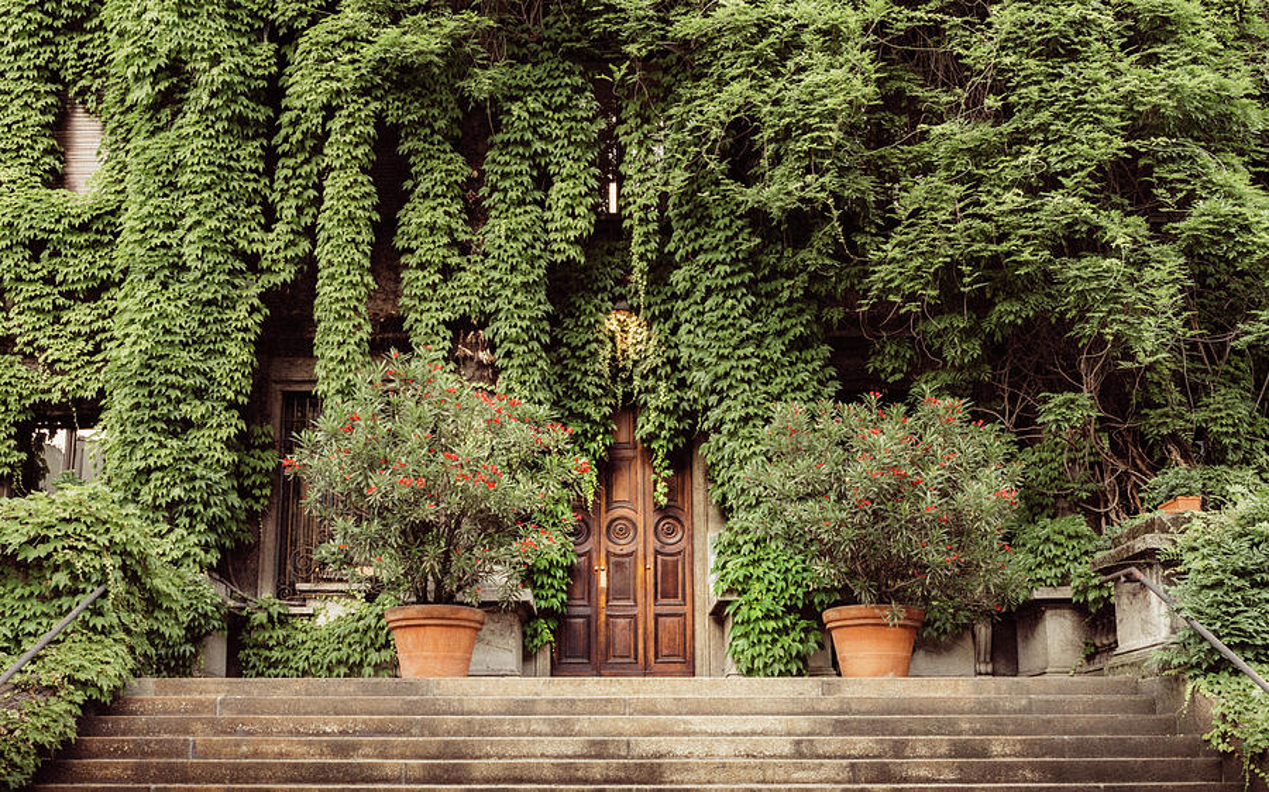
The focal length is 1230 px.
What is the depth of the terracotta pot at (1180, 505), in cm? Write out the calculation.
Opposite edges: (1158, 505), (1202, 504)
True size ≈ 33.8 cm
Apparent size = √((1202 − 1158)² + (505 − 504)²) = 44 px
Depth = focal length × true size ÷ apparent size = 1230 × 33.8 ÷ 44 = 944.9 cm
